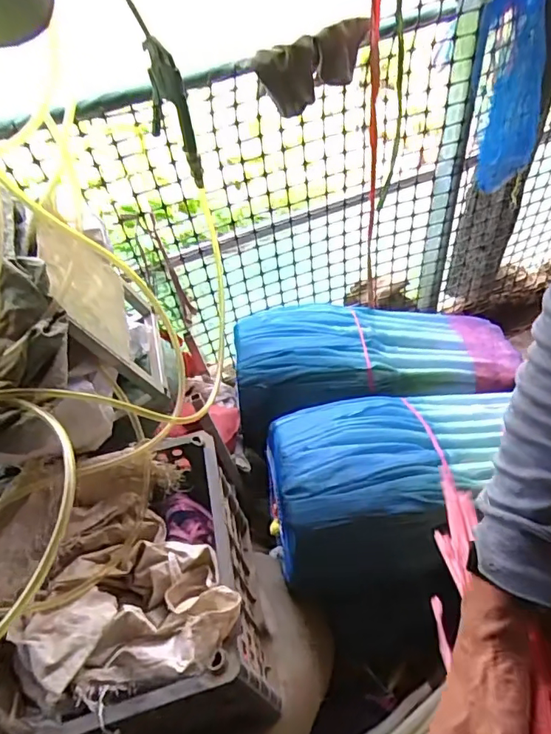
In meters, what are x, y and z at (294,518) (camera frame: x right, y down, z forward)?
(0.029, 0.231, 0.790)

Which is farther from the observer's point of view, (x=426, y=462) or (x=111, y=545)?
(x=426, y=462)

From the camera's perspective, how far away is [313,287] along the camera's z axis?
114.4 centimetres

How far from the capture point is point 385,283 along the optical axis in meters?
1.189

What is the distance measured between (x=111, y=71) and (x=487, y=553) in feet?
2.606

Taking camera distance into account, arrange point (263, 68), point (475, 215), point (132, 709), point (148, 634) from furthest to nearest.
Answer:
point (475, 215), point (263, 68), point (148, 634), point (132, 709)

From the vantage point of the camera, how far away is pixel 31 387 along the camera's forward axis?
607mm

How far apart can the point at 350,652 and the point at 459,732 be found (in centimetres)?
64.4

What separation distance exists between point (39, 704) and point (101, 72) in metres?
0.844

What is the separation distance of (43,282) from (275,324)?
1.679ft

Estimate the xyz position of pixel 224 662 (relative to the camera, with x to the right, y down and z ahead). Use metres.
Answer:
(-0.054, 0.315, 0.556)

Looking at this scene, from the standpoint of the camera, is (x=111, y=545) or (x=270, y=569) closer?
(x=111, y=545)

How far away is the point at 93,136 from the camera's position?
0.737m

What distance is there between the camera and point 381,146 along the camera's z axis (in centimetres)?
91.2

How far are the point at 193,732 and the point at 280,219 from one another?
2.756ft

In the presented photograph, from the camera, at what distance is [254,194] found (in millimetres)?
929

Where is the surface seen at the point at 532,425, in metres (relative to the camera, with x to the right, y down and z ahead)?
(0.186, 0.042, 0.370)

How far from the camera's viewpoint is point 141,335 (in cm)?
86.0

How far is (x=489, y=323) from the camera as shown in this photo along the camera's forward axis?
3.862 ft

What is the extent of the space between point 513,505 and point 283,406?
0.663 meters

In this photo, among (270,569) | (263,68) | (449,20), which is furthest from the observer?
(270,569)

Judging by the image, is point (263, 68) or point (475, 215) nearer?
point (263, 68)

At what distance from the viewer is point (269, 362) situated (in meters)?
0.998
